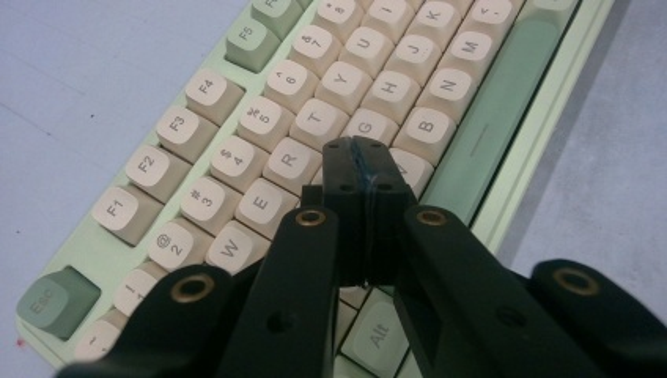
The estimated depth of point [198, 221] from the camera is 12cm.
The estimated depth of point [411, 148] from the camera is 12cm.
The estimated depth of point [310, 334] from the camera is 5cm.
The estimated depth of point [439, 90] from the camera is 12cm.
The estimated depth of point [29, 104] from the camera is 21cm.
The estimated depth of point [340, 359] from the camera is 10cm.
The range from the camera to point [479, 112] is 12cm.
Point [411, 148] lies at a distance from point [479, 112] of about 3cm.
